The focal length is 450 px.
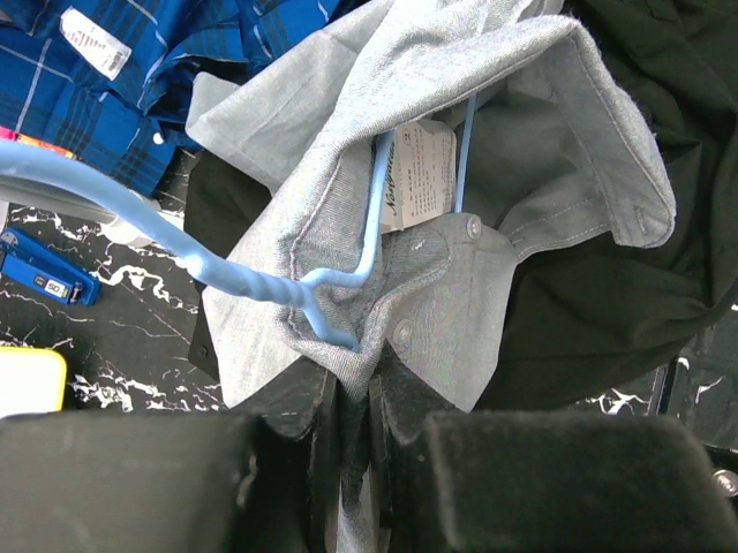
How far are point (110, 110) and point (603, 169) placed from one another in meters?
0.47

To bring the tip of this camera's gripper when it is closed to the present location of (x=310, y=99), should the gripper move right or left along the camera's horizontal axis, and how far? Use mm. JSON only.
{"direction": "left", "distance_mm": 34}

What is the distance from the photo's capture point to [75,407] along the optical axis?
511 millimetres

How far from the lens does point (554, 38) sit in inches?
4.65

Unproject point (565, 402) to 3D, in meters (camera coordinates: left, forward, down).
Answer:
(-0.167, 0.366, 0.100)

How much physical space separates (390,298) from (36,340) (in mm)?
560

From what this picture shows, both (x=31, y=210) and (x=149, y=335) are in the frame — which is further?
(x=31, y=210)

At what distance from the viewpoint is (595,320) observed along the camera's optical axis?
317 mm

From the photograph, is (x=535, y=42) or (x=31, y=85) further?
(x=31, y=85)

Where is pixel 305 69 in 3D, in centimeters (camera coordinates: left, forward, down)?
(3.9, 31.5, -14.7)

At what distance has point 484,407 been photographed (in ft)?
1.22

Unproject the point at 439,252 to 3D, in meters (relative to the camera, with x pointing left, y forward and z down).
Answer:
(-0.033, 0.187, -0.011)

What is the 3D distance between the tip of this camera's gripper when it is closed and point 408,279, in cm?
2.7

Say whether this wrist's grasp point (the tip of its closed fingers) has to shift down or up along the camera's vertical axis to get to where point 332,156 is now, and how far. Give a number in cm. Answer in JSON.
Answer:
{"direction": "up", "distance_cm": 5.0}

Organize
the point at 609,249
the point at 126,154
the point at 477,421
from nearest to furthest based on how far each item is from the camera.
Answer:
1. the point at 477,421
2. the point at 609,249
3. the point at 126,154

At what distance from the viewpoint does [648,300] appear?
300mm

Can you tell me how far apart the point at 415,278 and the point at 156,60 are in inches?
14.77

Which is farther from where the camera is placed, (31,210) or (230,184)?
(31,210)

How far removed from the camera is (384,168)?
12.4 centimetres

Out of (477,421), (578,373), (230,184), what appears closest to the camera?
(477,421)

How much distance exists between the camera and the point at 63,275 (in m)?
0.48

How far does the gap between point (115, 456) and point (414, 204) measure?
15.4cm

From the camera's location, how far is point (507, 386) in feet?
1.19

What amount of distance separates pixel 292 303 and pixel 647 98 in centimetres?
35.7

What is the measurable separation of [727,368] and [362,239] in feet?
1.21

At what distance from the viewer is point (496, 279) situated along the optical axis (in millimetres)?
254

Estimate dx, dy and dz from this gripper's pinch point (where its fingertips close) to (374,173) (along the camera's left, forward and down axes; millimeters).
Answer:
(-6, -25, -48)
